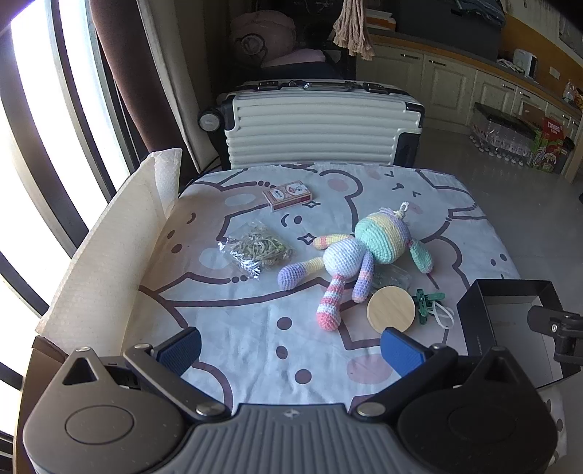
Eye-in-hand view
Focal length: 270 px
Question: The pegs at x=430, y=300 closer than 30 inches to the lens? Yes or no?
Answer: yes

Question: So is the round lid at x=391, y=309 further from the camera than 20 inches, would you say? Yes or no?
Answer: no

Question: Depth to the cartoon-print cloth at x=254, y=328, please. [inches]
Answer: 14.7

Question: Let me check the distance from the cartoon-print cloth at x=254, y=328 to the packet at x=254, y=250. [inches]
Answer: 5.0

